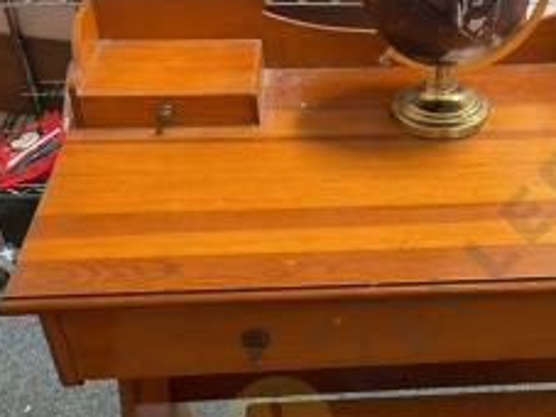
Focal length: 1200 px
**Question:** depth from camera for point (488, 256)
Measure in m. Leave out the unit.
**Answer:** 1.45

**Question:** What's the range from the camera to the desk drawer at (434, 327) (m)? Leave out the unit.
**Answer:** 1.49

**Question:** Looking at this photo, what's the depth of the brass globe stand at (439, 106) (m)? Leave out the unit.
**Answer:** 1.64

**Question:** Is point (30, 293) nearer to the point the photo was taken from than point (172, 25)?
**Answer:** yes

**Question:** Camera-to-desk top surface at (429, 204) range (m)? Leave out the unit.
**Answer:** 1.52

